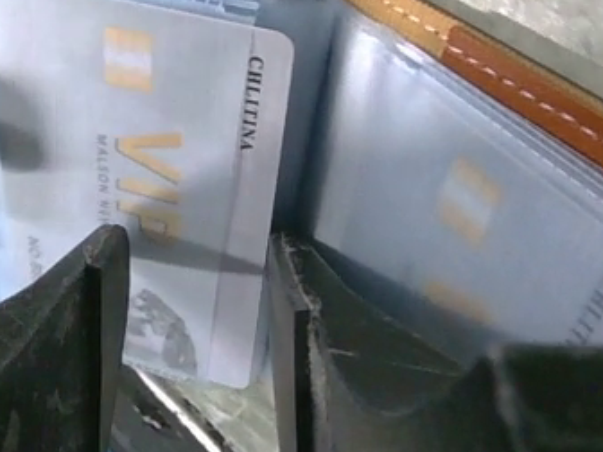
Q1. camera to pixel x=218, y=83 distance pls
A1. I'd estimate 12.2cm.

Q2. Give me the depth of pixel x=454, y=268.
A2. Approximately 11.8cm.

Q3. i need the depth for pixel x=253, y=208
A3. I'd say 13.6cm.

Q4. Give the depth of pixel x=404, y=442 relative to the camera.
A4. It's 4.7cm away.

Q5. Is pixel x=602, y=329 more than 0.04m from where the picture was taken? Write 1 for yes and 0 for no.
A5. 1

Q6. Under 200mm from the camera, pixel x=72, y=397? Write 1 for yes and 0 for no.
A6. 1

